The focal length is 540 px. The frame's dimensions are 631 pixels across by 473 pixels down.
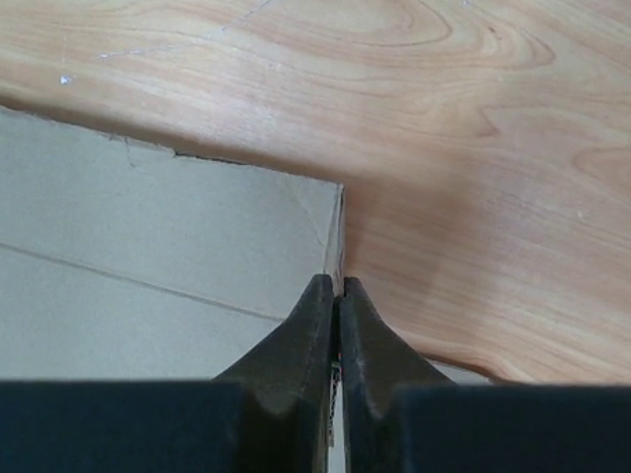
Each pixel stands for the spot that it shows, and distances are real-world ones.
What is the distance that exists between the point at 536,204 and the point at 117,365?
0.177 meters

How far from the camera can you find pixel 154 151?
0.196m

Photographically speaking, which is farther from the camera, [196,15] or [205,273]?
[205,273]

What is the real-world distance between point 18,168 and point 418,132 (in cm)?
15.0

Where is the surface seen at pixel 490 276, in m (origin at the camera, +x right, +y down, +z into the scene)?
(0.061, 0.014, 0.185)

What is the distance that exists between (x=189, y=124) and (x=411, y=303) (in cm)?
10.2

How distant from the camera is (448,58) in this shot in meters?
0.164

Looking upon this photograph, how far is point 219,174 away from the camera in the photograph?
193 mm

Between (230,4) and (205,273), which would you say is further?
(205,273)

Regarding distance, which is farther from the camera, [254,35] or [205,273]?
[205,273]

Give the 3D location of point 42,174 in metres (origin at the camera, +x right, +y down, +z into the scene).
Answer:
(-0.103, -0.024, 0.207)

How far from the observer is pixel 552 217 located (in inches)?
6.84

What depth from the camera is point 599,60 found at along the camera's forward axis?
15.5cm

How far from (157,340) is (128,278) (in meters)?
0.028

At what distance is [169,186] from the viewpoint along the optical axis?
0.650 feet

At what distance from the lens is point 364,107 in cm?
17.5

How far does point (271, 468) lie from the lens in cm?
4.8

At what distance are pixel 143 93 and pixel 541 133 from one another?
0.135 metres

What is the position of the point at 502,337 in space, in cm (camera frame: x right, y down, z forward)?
(6.7, 3.6, 19.2)

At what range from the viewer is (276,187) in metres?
0.190
